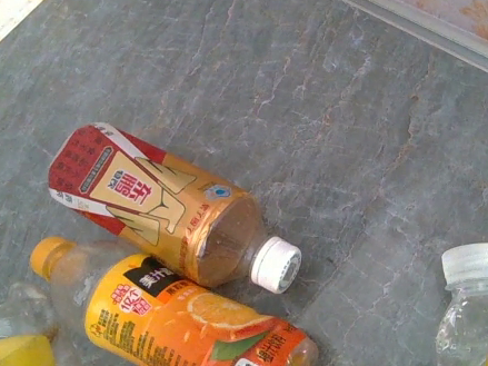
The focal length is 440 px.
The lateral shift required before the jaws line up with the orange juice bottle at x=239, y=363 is 14 mm to the left.
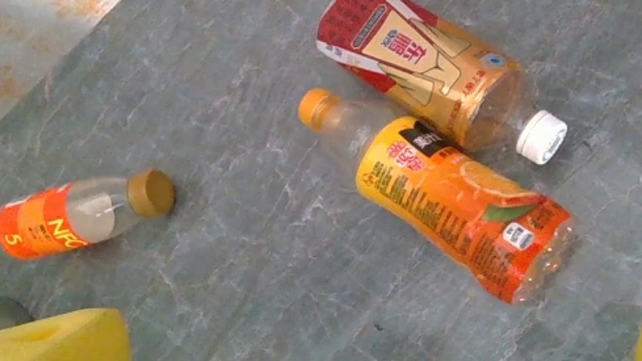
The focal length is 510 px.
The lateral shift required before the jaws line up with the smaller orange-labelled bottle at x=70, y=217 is 261 mm to the left.
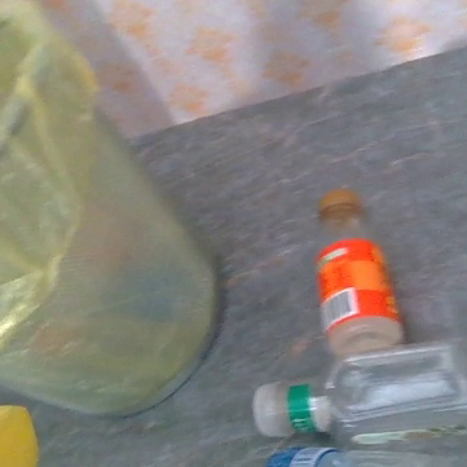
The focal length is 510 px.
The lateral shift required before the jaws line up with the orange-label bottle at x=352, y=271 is 52 mm to the right.
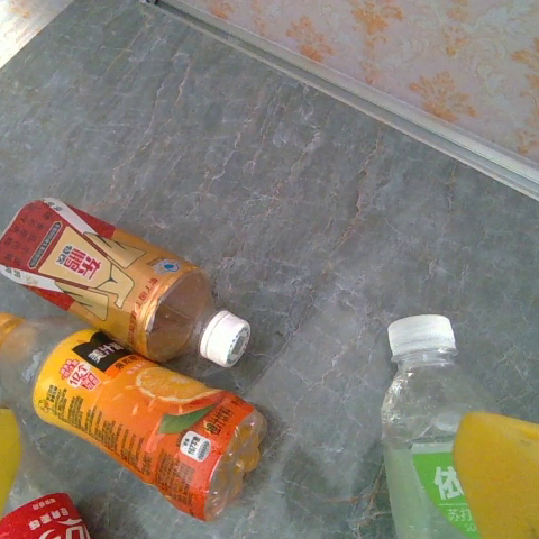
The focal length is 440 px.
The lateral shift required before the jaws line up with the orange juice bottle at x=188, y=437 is 24 mm to the left.
